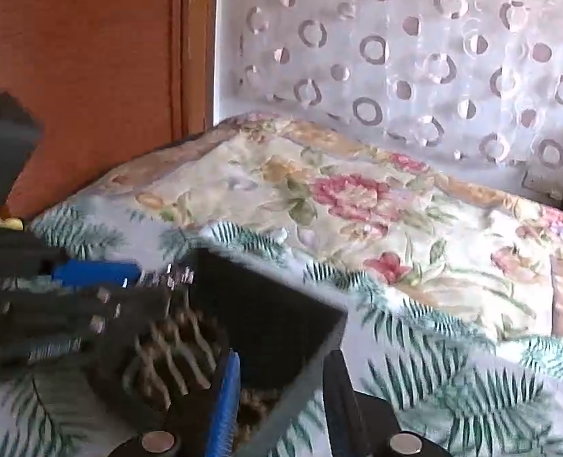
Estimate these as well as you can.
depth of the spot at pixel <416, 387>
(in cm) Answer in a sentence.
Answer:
The distance from the camera to the spot at pixel <416, 387> is 27.8 cm.
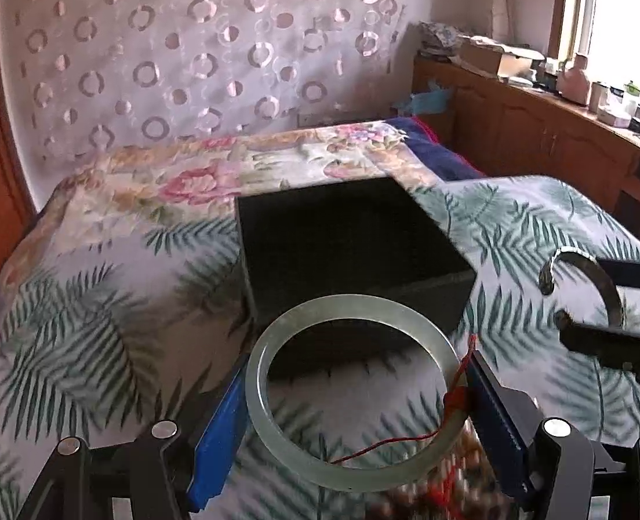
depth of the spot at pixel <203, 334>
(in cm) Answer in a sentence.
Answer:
The distance from the camera to the spot at pixel <203, 334> is 23.2 cm.
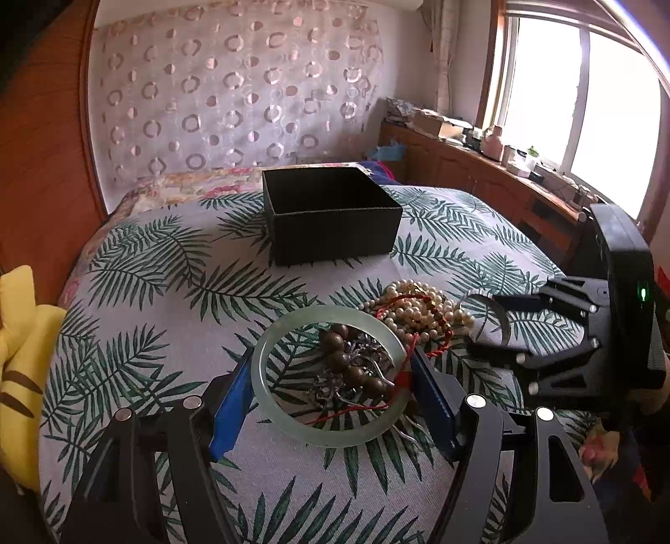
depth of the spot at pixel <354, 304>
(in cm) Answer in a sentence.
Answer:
The distance from the camera to the spot at pixel <354, 304> is 22.1 cm.
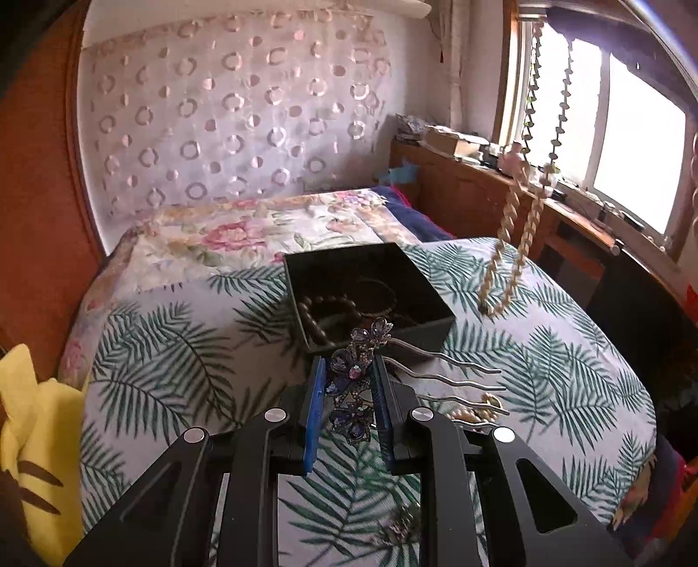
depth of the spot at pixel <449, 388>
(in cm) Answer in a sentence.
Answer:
The distance from the camera to the spot at pixel <449, 388> is 22.5 cm.
